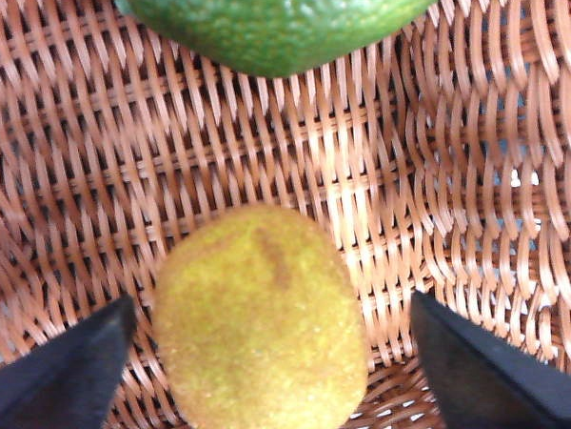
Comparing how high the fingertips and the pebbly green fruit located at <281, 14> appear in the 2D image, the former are lower.
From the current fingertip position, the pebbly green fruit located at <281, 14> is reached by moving 0.1 cm right, 7.6 cm up and 0.6 cm back.
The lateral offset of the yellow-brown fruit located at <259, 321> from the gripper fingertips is 0.4 cm left.
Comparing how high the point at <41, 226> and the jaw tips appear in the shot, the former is higher.
